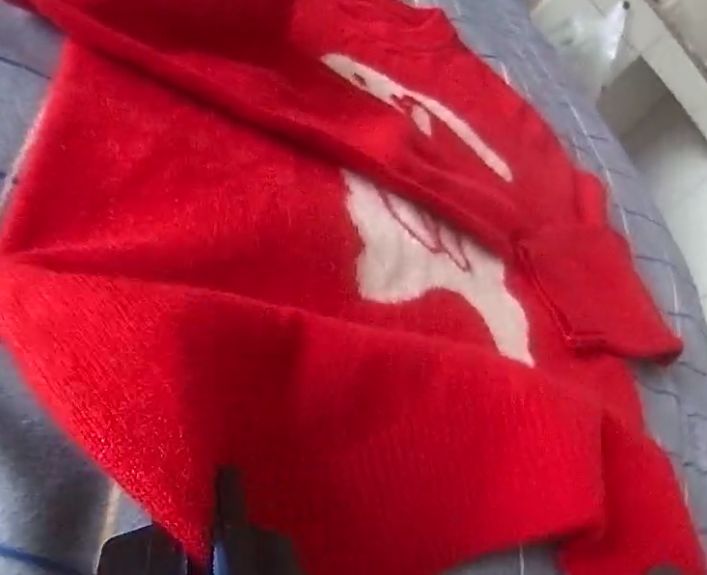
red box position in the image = Not found.
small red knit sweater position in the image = (249, 231)
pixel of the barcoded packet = No barcoded packet visible.
